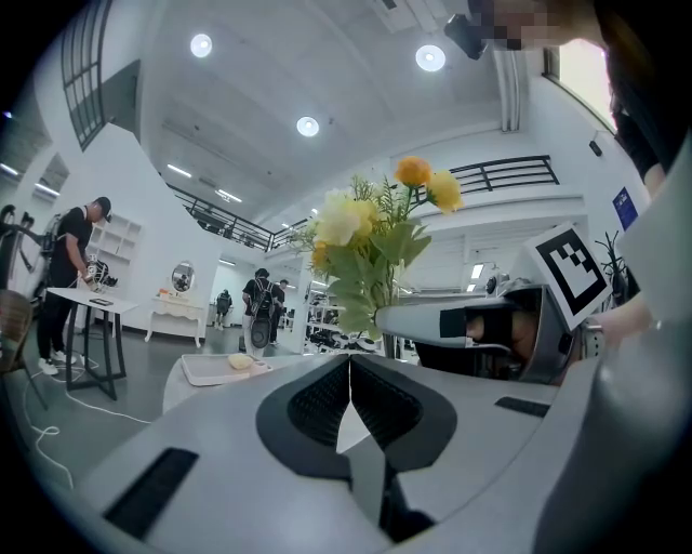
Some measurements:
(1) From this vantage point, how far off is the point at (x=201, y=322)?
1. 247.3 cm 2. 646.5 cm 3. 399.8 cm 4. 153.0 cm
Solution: 1.
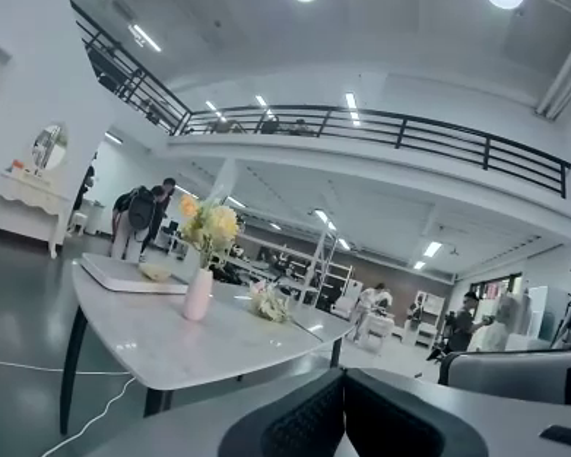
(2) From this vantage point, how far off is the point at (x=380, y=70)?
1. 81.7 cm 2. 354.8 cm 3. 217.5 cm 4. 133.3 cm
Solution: 2.
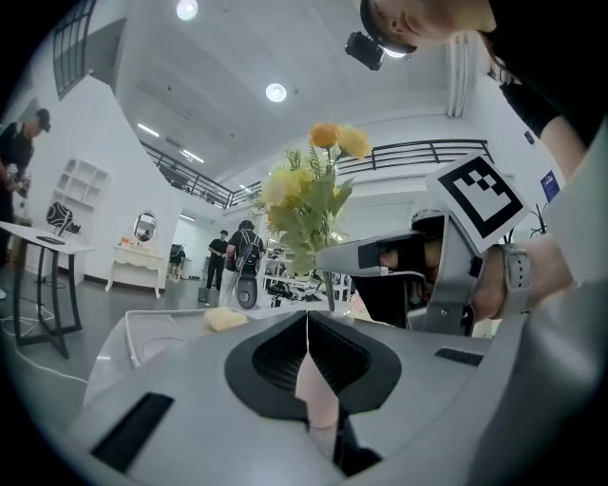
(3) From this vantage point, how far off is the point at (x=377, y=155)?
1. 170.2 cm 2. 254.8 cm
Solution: 2.
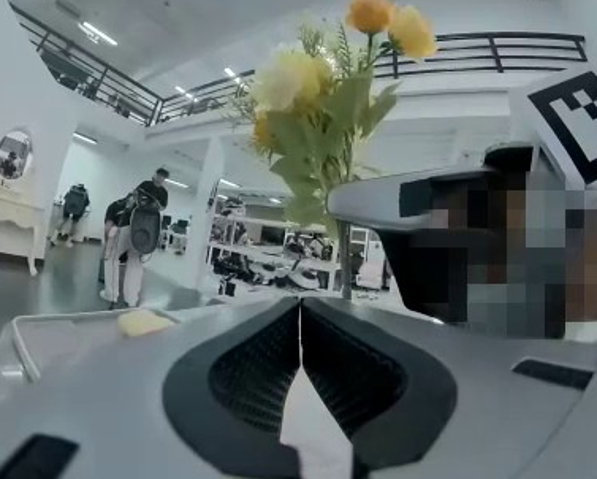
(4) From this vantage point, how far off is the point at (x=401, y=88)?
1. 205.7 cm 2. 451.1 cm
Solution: 1.
